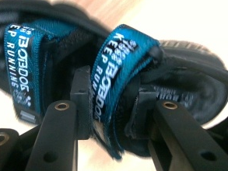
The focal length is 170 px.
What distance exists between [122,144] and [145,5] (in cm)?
13.7

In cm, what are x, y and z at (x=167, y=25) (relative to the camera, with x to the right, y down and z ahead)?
(5.3, -6.0, 17.5)

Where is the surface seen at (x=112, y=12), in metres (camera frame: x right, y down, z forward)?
(-0.002, -0.071, 0.165)

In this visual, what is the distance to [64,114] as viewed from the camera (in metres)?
0.071

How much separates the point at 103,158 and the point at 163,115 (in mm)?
109

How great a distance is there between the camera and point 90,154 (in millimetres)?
161

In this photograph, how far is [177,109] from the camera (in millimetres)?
80

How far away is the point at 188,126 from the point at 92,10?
138 millimetres

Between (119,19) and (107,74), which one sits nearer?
(107,74)

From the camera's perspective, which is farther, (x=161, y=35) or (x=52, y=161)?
(x=161, y=35)

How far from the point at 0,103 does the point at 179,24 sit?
190mm

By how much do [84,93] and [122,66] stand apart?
0.073 feet

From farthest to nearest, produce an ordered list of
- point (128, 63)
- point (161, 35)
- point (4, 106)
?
1. point (161, 35)
2. point (4, 106)
3. point (128, 63)

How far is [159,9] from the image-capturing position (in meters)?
0.173

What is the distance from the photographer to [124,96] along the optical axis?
87mm

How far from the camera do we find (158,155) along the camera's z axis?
0.254 ft

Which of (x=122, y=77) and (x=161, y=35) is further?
(x=161, y=35)

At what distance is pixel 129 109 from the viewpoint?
0.091 m

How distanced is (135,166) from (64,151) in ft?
0.440

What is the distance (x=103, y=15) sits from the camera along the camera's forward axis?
0.164 m

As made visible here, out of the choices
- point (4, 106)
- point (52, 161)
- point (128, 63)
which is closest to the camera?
point (52, 161)

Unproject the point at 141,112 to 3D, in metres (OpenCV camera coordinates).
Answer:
(0.014, 0.014, 0.088)

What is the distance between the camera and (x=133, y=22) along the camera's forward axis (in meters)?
0.169
